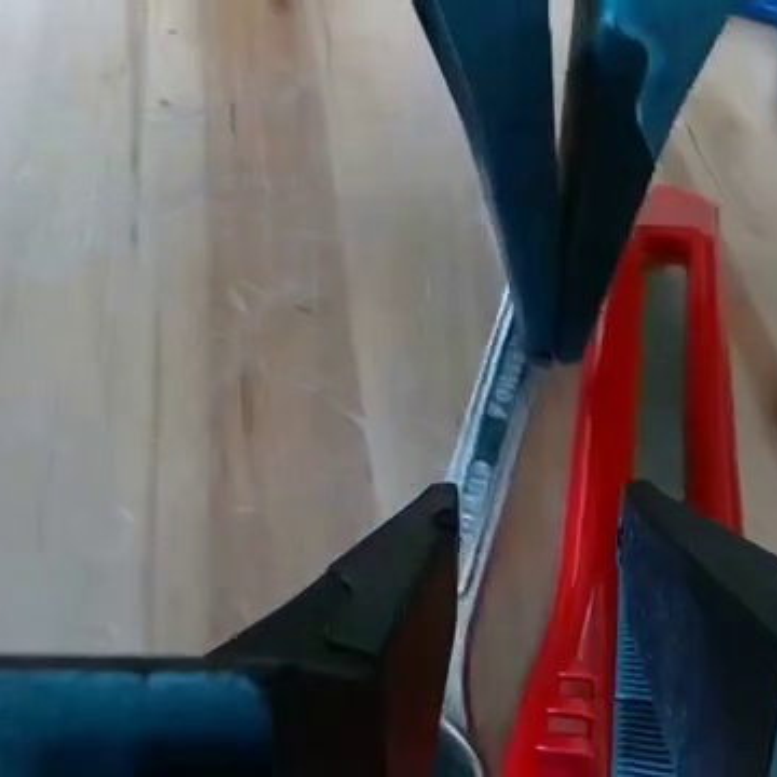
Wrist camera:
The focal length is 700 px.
**The silver wrench at x=495, y=413, left or right of the fingertips, and how much?**
left by 0.8 cm

**How far away along the pointing direction is the silver wrench at x=495, y=413 from the gripper fingertips?**
1.7 cm

**How far vertically does the silver wrench at x=495, y=413 sit from the gripper's forward line, in the gripper's own frame?**
up by 1.0 cm

